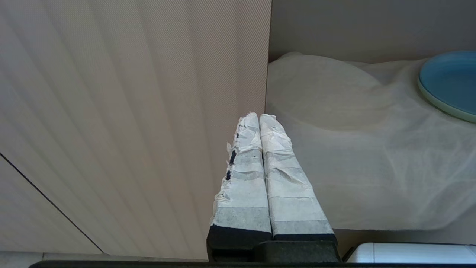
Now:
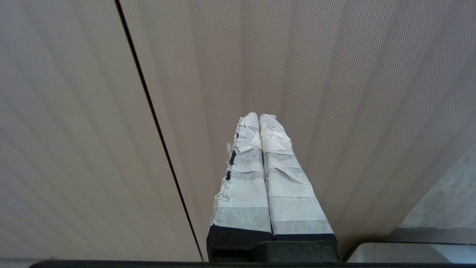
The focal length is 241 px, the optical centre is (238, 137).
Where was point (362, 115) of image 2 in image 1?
[132, 111]
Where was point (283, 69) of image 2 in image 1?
[18, 65]
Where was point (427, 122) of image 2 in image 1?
[203, 119]
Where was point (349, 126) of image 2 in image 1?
[128, 123]
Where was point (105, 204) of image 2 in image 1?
out of view
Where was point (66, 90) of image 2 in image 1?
out of view
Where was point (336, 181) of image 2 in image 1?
[156, 179]
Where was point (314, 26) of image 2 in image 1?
[15, 21]
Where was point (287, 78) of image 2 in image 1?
[29, 74]
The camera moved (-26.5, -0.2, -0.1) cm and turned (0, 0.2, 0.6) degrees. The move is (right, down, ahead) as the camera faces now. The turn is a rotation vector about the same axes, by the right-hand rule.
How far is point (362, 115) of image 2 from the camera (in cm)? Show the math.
Same point in image 1: (132, 111)
Lens distortion: small
Without the rotation = (132, 111) rotated by (0, -0.2, -0.6) degrees = (131, 112)
Parallax in x = 131 - 362 = -231 px
Pixels from centre = 131 - 238 = -107 px
Depth = (focal length · move right - pixels from centre · move ahead) / parallax = (241 · (-26.5) - (-107) · (-0.1)) / (-231) = (-6386.5 - 10.7) / (-231) = -6397.2 / (-231) = 27.7 cm
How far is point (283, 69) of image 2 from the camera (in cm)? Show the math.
Same point in image 1: (18, 65)
Lens distortion: small
Without the rotation = (18, 65) rotated by (0, -0.2, -0.6) degrees = (16, 67)
Parallax in x = 16 - 283 = -267 px
Pixels from centre = 16 - 238 = -222 px
Depth = (focal length · move right - pixels from centre · move ahead) / parallax = (241 · (-26.5) - (-222) · (-0.1)) / (-267) = (-6386.5 - 22.2) / (-267) = -6408.7 / (-267) = 24.0 cm
